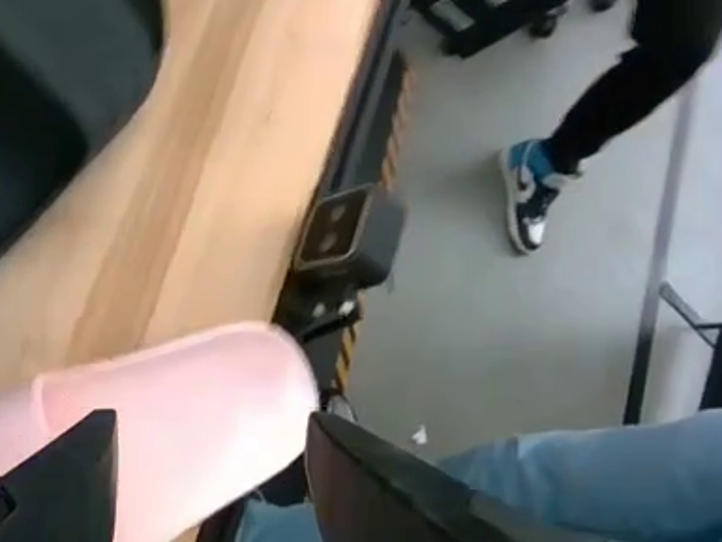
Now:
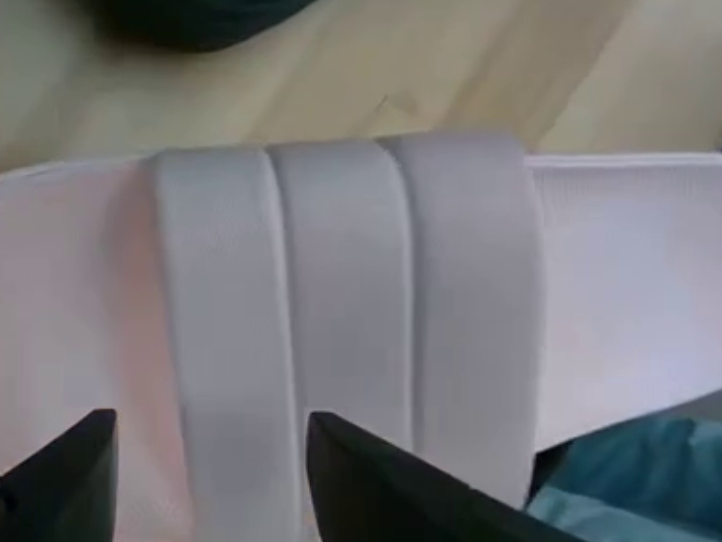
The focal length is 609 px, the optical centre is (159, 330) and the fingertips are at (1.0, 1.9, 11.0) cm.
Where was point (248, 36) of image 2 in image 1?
out of view
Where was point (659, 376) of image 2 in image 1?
[221, 468]
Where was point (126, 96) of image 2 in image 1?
out of view
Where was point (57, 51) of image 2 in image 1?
out of view
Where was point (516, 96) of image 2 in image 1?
[118, 312]
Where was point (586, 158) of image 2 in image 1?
[149, 351]
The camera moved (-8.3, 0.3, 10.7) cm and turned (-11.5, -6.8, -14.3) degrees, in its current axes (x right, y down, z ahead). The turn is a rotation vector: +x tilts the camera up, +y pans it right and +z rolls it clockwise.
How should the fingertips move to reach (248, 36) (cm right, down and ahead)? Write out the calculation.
In image 1: out of view, so can't triangulate
Depth: about 14.1 cm
Right of the camera = (x - centre x) * depth / focal length = (248 - 159) * 14.1 / 609 = 2.1 cm
Down from the camera = (y - centre y) * depth / focal length = (36 - 330) * 14.1 / 609 = -6.8 cm
From the fingertips = (right, down, depth) - fingertips = (2.1, -6.8, 14.1) - (1.0, 1.9, 11.0) = (1.1, -8.7, 3.1) cm
Is that point where the fingertips would close? no
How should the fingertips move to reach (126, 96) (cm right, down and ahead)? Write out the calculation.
In image 1: out of view, so can't triangulate
Depth: about 15.0 cm
Right of the camera = (x - centre x) * depth / focal length = (126 - 159) * 15.0 / 609 = -0.8 cm
Down from the camera = (y - centre y) * depth / focal length = (96 - 330) * 15.0 / 609 = -5.8 cm
From the fingertips = (right, down, depth) - fingertips = (-0.8, -5.8, 15.0) - (1.0, 1.9, 11.0) = (-1.8, -7.7, 4.0) cm
Is that point where the fingertips would close? no
